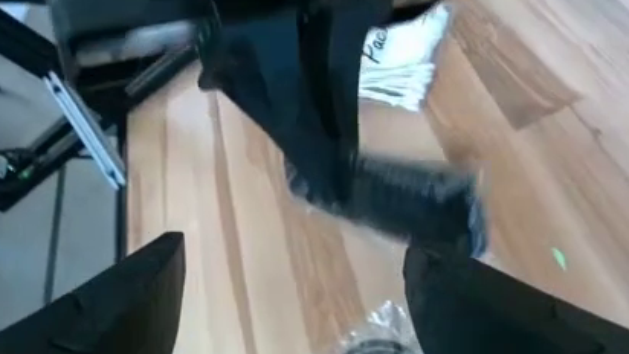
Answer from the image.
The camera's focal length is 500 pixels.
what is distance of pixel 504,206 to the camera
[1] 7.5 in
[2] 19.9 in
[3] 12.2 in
3

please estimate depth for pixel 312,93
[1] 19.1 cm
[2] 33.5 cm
1

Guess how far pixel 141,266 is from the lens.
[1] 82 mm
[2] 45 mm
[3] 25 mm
1

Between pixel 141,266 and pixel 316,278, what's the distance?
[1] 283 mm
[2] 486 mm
1

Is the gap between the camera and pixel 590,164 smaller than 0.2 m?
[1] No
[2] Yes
1

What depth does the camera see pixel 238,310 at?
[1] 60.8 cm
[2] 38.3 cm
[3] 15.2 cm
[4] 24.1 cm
2

